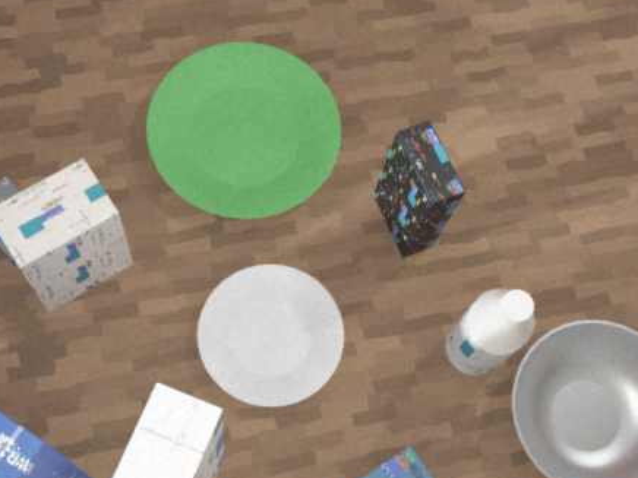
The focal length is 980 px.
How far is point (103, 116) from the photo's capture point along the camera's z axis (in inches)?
44.50

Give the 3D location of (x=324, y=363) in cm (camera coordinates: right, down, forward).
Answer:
(0.5, 13.3, 104.4)

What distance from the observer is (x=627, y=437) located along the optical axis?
3.457 ft

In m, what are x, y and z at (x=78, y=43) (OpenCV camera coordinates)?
(-0.281, -0.229, 1.158)

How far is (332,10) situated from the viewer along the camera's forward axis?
3.949ft

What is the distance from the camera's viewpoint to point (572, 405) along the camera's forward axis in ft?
3.48

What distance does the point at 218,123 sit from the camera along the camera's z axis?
1.14 m

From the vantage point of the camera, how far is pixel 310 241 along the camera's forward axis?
3.615ft

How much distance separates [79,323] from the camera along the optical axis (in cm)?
104.8

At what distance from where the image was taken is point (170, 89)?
1.13 metres

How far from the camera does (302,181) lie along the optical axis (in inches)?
43.64
